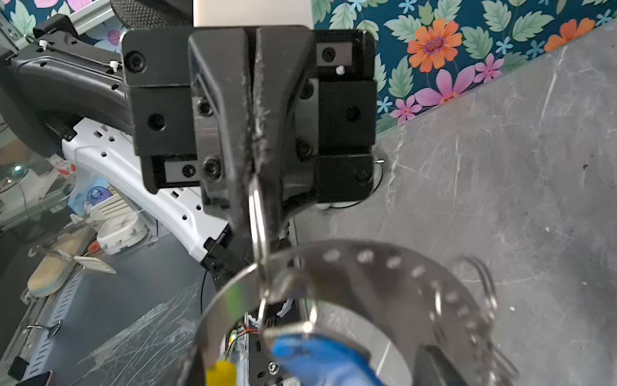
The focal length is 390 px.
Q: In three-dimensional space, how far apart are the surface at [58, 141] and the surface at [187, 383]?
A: 16.2in.
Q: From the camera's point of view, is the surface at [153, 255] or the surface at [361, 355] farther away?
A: The surface at [153, 255].
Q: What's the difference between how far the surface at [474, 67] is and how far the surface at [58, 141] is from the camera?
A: 13.2in.
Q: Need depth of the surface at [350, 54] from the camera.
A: 6.5in.
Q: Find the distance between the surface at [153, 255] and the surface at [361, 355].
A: 28.3in.
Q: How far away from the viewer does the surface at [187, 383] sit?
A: 3.4in.
